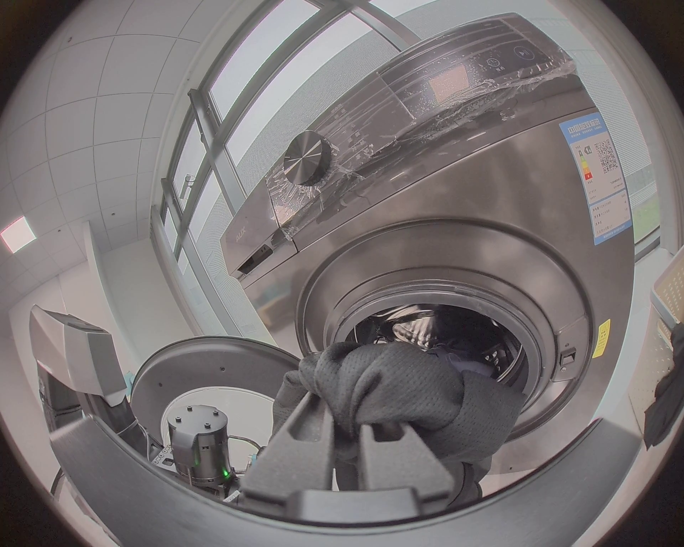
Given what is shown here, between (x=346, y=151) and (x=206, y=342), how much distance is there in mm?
344

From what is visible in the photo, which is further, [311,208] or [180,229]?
[180,229]

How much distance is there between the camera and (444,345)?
0.43 metres

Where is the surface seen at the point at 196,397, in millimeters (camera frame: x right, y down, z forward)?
(-250, 214, 225)

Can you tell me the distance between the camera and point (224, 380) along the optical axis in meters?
0.25

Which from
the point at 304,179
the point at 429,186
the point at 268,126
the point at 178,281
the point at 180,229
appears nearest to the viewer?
the point at 429,186

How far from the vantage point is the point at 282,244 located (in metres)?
0.25

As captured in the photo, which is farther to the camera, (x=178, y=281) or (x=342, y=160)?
(x=178, y=281)

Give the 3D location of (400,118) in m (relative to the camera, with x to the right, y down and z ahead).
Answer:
(0.048, -0.129, 0.123)

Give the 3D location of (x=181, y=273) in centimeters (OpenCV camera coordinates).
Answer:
(-291.4, 1.3, 270.6)

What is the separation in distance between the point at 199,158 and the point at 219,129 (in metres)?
0.45

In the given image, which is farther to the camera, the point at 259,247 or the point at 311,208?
the point at 259,247

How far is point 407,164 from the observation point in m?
0.14

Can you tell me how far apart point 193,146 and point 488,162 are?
2.35m

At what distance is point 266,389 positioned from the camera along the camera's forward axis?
27.4 centimetres

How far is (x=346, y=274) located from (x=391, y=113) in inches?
6.99

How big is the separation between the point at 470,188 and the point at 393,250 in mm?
95

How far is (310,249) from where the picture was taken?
0.23 m

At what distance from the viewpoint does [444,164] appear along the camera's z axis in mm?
127

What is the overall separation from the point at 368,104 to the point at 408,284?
185 mm

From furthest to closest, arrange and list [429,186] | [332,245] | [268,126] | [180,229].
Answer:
[180,229] > [268,126] > [332,245] > [429,186]

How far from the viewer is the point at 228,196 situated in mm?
1233

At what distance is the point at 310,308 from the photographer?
0.935 ft
